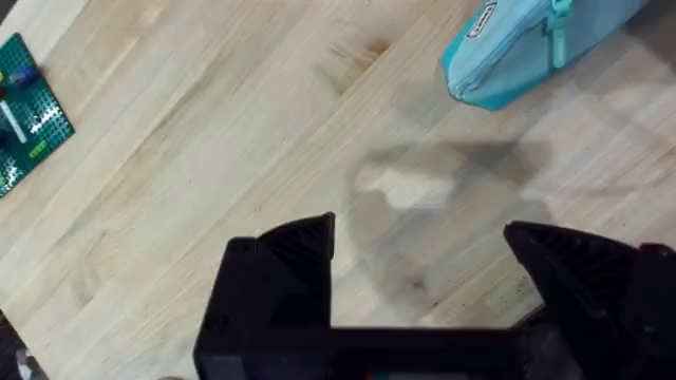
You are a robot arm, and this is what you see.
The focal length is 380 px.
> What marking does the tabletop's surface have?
It has a streaky wood grain with a darker knot-like mark.
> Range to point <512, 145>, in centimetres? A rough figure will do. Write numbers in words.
Thirty-seven centimetres.
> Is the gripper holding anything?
No, there is nothing between its fingers.
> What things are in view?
Teal pouch, green studded plate, wooden table, black gripper
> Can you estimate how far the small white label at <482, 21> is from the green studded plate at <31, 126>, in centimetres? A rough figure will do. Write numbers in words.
Fifty-seven centimetres.
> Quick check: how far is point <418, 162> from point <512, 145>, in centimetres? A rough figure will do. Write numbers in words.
Nine centimetres.
